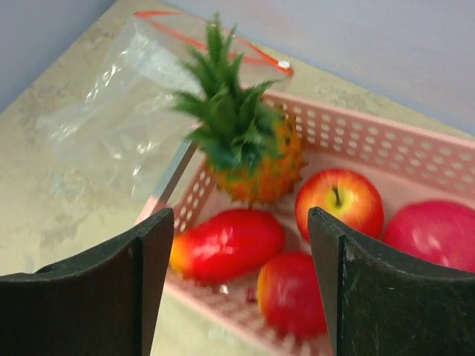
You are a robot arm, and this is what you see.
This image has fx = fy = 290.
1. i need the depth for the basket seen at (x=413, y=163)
276 mm.
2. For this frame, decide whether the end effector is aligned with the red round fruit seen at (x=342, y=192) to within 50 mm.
No.
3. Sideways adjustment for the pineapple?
8 mm to the right.
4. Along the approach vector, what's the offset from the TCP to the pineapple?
85 mm.
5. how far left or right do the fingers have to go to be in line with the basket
164 mm to the right.
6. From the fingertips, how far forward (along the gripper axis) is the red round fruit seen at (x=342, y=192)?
67 mm.
